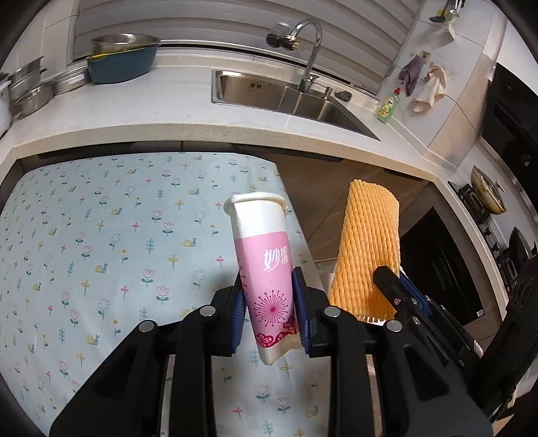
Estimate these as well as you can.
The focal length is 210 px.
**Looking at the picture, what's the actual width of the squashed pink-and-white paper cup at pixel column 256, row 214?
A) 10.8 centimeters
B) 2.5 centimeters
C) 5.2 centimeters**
B)

